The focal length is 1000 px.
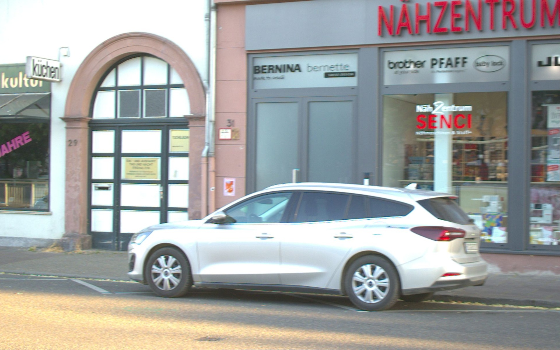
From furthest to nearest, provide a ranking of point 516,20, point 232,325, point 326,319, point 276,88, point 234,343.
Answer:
point 276,88 > point 516,20 > point 326,319 > point 232,325 > point 234,343

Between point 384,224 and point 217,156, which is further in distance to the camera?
point 217,156

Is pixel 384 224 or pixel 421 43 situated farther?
pixel 421 43

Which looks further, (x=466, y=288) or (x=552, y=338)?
(x=466, y=288)

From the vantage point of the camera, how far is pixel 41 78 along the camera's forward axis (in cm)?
1820

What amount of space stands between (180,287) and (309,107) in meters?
5.29

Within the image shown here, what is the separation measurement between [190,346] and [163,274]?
13.0 feet

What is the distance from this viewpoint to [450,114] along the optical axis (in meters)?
15.7

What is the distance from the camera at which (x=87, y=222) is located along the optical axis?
736 inches

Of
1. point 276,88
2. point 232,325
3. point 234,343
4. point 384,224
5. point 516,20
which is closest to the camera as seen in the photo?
point 234,343

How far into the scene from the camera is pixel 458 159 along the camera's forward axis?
61.3 ft

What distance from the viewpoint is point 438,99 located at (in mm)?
18793

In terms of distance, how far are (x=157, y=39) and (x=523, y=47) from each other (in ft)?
21.6

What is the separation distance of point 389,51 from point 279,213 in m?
3.97

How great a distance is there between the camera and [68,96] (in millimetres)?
18966

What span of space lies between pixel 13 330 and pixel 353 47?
8514mm

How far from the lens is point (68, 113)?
19.0m

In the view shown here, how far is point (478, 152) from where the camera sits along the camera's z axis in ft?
61.8

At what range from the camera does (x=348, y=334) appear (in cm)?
953

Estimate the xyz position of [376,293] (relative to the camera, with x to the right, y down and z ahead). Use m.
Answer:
(1.12, 1.38, 11.38)

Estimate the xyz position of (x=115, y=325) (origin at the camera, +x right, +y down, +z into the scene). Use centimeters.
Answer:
(-163, 153, 999)

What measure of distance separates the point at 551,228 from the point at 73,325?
8634 mm

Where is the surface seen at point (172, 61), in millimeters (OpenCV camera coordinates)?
(-1885, -1948, 17804)
